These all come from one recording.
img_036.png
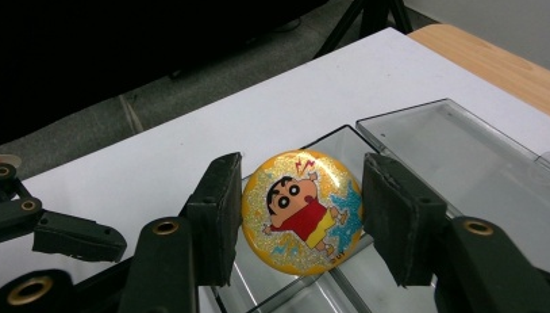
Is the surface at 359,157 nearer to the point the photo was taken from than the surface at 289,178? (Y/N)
N
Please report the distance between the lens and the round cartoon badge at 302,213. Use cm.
about 8.6 cm
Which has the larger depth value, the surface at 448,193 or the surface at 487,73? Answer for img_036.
the surface at 487,73
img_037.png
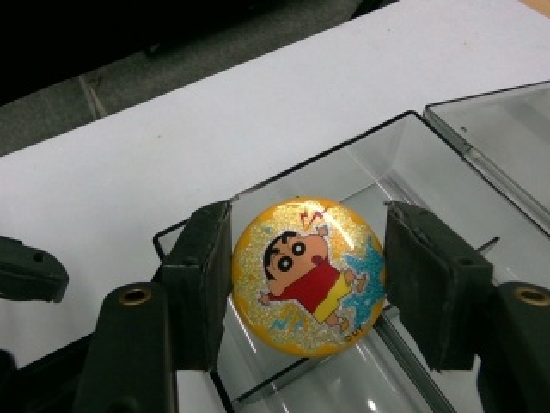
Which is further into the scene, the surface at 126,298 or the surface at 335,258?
the surface at 335,258
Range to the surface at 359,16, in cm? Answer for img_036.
about 153.7 cm
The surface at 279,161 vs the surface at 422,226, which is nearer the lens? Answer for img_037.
the surface at 422,226
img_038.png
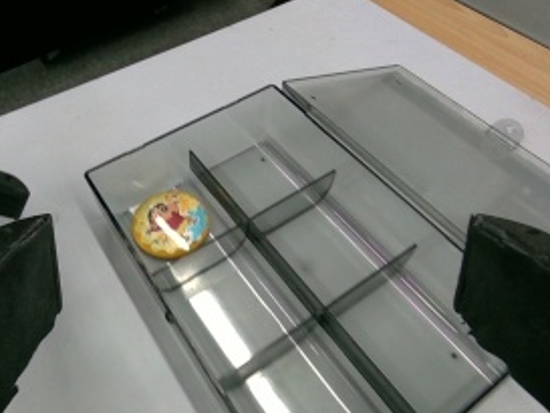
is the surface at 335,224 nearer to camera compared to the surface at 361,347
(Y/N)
N
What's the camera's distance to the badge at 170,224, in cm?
about 24.1 cm
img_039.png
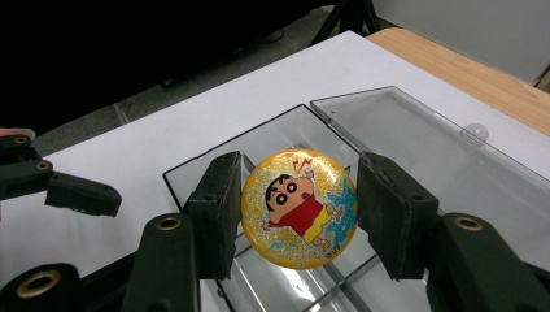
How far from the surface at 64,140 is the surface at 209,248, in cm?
about 144.4 cm
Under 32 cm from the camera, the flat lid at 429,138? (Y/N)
Y
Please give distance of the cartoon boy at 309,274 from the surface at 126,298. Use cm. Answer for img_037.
about 3.9 cm
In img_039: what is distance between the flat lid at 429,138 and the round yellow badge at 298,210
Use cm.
about 21.6 cm
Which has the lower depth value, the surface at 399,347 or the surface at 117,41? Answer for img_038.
the surface at 399,347
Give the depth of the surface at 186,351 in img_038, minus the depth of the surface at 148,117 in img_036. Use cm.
-101.5 cm
